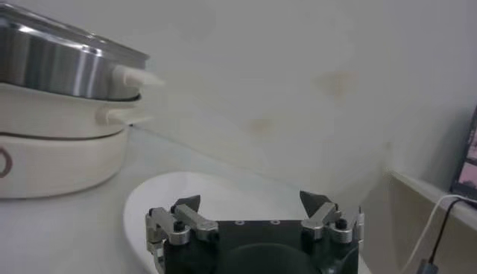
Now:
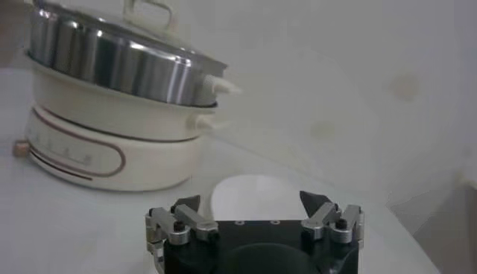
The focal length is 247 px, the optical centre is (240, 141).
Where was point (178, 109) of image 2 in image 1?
[88, 104]
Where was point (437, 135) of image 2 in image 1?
[365, 131]
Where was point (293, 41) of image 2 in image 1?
[233, 37]
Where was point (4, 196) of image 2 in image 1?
out of view
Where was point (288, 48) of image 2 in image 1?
[228, 44]
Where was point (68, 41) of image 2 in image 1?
out of view
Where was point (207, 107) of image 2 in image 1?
[127, 101]
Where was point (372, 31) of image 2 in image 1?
[307, 31]
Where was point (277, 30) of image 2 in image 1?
[217, 24]
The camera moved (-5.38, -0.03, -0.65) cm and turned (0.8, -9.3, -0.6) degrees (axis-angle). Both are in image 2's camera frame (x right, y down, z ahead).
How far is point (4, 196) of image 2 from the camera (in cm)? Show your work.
Match in image 1: out of view, so can't triangulate
Depth by eye ≈ 29.2 cm
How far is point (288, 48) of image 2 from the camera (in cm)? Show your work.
Match in image 1: (228, 44)
Lens distortion: small
With the camera's turn undone = (228, 44) rotated by (-0.8, 9.3, 0.6) degrees = (269, 48)
Shift in x = 269 - 288 = -19 px
Pixels from centre = 269 - 240 = 29 px
Depth = (focal length · move right - pixels from centre · move ahead) / shift = (247 · (-5.38) - 29 · (-0.65)) / (-19) = (-1328.86 - (-18.85)) / (-19) = -1310.01 / (-19) = 68.9 cm
